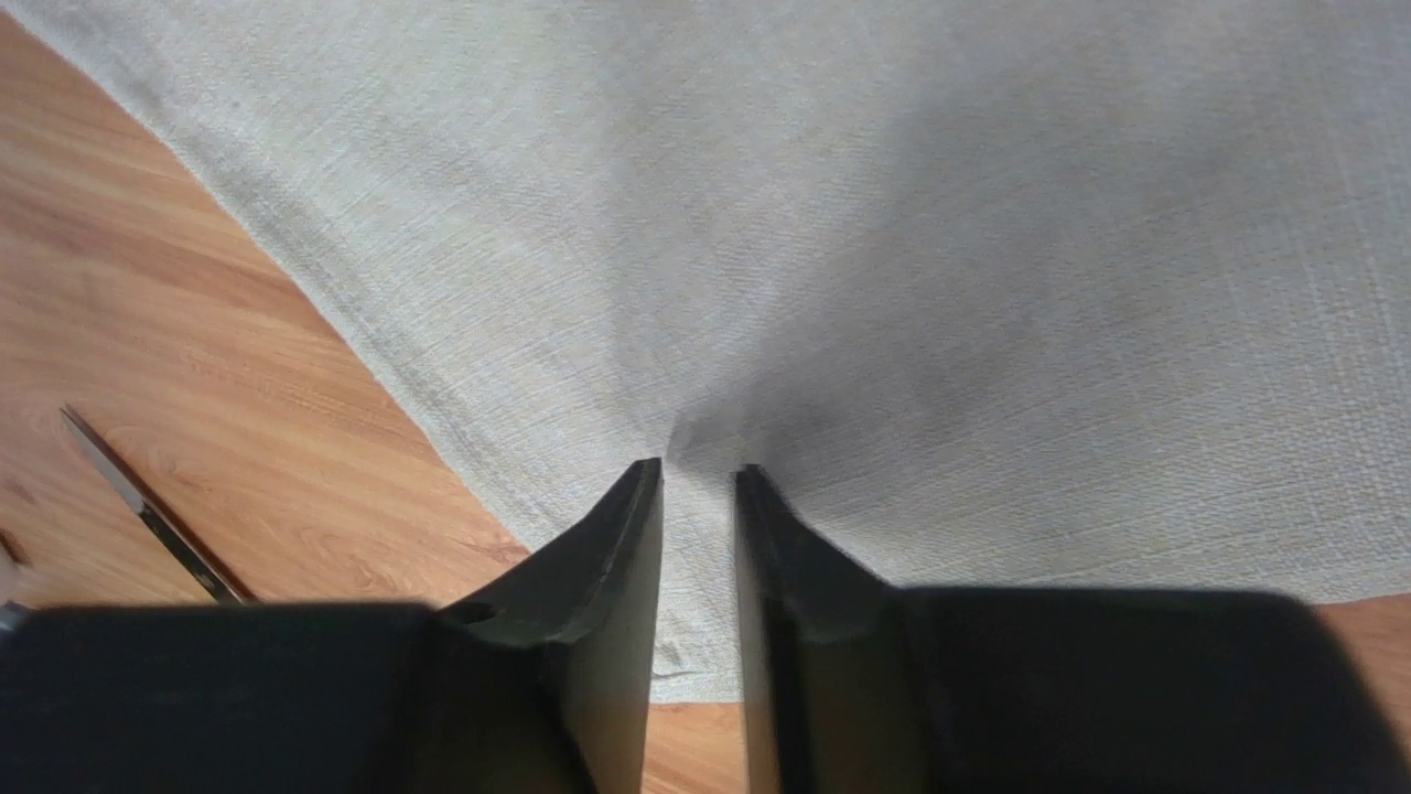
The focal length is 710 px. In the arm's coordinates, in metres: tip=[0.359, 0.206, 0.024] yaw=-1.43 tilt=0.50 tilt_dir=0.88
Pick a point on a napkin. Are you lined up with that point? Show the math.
Napkin: at (994, 248)
Where the gripper would land: (708, 452)
Error right in the image ≈ 0.050 m
Error up in the image ≈ 0.052 m
Image right, in the arm's axes = (cos(yaw), sin(yaw)) = (cos(-1.43), sin(-1.43)) = (0.140, -0.990)
Image up, in the arm's axes = (-sin(yaw), cos(yaw)) = (0.990, 0.140)
Move = error right × image right + error up × image up = 0.050 × (0.140, -0.990) + 0.052 × (0.990, 0.140) = (0.058, -0.042) m
Goal = tip + move = (0.359, 0.206) + (0.058, -0.042) = (0.417, 0.164) m
Distance to move = √(0.058² + (-0.042)²) = 0.072 m
Lined up (within 0.02 m)? 0.072 ≥ 0.02, so no
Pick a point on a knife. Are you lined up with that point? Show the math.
Knife: at (149, 513)
Where the gripper would land: (708, 452)
Error right in the image ≈ -0.227 m
Error up in the image ≈ -0.082 m
Image right, in the arm's axes = (cos(yaw), sin(yaw)) = (cos(-1.43), sin(-1.43)) = (0.140, -0.990)
Image up, in the arm's axes = (-sin(yaw), cos(yaw)) = (0.990, 0.140)
Move = error right × image right + error up × image up = -0.227 × (0.140, -0.990) + (-0.082) × (0.990, 0.140) = (-0.113, 0.213) m
Goal = tip + move = (0.359, 0.206) + (-0.113, 0.213) = (0.246, 0.419) m
Distance to move = √((-0.113)² + 0.213²) = 0.241 m
Lined up (within 0.02 m)? 0.241 ≥ 0.02, so no
